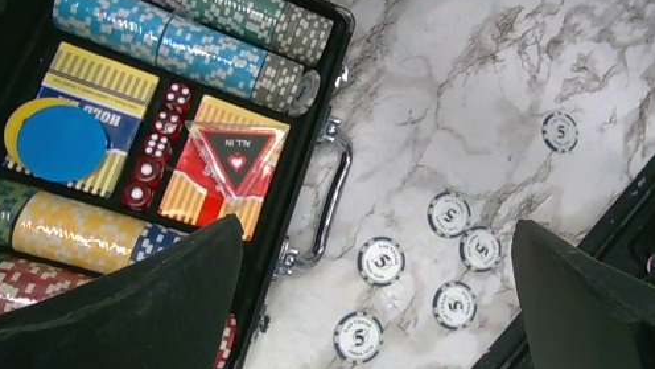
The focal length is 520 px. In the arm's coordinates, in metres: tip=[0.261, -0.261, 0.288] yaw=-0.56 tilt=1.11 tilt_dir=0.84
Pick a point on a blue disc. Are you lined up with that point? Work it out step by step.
Blue disc: pixel (61, 142)
Where the gripper would land, going straight down: (281, 260)
Offset right in the image ≈ -0.143 m
Offset up in the image ≈ 0.072 m
Image right, in the arm's axes = (cos(yaw), sin(yaw)) = (cos(-0.56), sin(-0.56)) = (0.847, -0.531)
Image up, in the arm's axes = (-sin(yaw), cos(yaw)) = (0.531, 0.847)
Move = offset right * image right + offset up * image up = -0.143 * (0.847, -0.531) + 0.072 * (0.531, 0.847) = (-0.083, 0.137) m
Goal = tip + move = (0.261, -0.261) + (-0.083, 0.137) = (0.178, -0.124) m
Distance to move = sqrt((-0.083)^2 + 0.137^2) = 0.160 m
Lined up (within 0.02 m)? 0.160 >= 0.02, so no
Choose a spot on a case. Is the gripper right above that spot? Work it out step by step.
Case: pixel (20, 39)
Where the gripper would land, going straight down: (281, 260)
Offset right in the image ≈ -0.174 m
Offset up in the image ≈ 0.138 m
Image right, in the arm's axes = (cos(yaw), sin(yaw)) = (cos(-0.56), sin(-0.56)) = (0.847, -0.531)
Image up, in the arm's axes = (-sin(yaw), cos(yaw)) = (0.531, 0.847)
Move = offset right * image right + offset up * image up = -0.174 * (0.847, -0.531) + 0.138 * (0.531, 0.847) = (-0.074, 0.209) m
Goal = tip + move = (0.261, -0.261) + (-0.074, 0.209) = (0.187, -0.052) m
Distance to move = sqrt((-0.074)^2 + 0.209^2) = 0.222 m
Lined up (within 0.02 m)? 0.222 >= 0.02, so no
